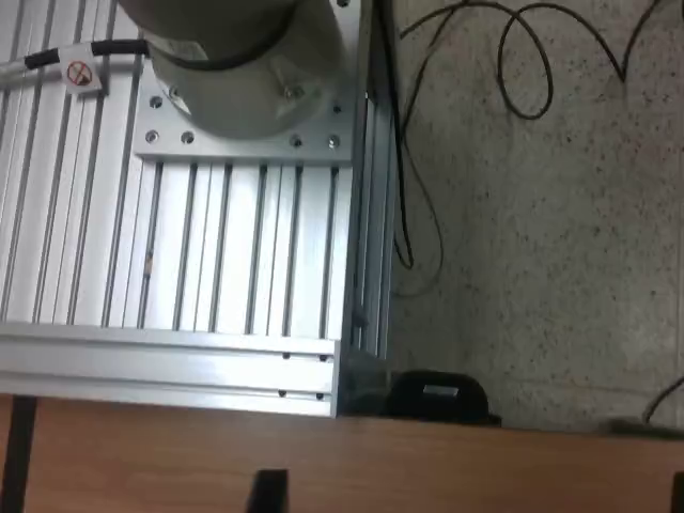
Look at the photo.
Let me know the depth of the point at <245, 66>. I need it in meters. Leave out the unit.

0.444

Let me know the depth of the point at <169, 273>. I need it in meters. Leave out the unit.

0.542

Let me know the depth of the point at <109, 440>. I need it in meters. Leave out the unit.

0.580

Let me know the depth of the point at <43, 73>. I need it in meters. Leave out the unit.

0.592

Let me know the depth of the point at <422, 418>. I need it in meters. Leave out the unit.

0.864

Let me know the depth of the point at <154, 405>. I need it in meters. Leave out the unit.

0.581

